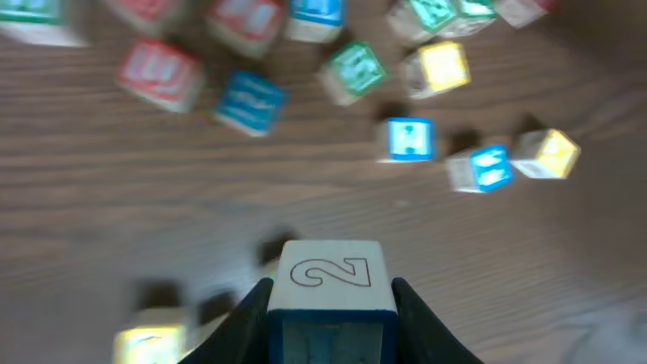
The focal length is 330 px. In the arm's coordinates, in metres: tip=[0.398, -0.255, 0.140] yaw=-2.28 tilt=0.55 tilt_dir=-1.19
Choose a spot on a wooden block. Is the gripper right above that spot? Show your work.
Wooden block: at (329, 272)
Going straight down, the gripper lands at: (322, 298)
Offset right in the image ≈ -0.001 m
Offset up in the image ≈ 0.010 m
Image right, in the arm's axes = (cos(yaw), sin(yaw)) = (cos(-2.28), sin(-2.28)) = (-0.651, -0.759)
Image up, in the arm's axes = (-sin(yaw), cos(yaw)) = (0.759, -0.651)
Move = offset right · image right + offset up · image up = -0.001 · (-0.651, -0.759) + 0.010 · (0.759, -0.651) = (0.008, -0.006) m
New position = tip + move = (0.398, -0.255) + (0.008, -0.006) = (0.406, -0.261) m
Length of the move = √(0.008² + (-0.006)²) = 0.010 m
Lined up (within 0.02 m)? 0.010 < 0.02, so yes
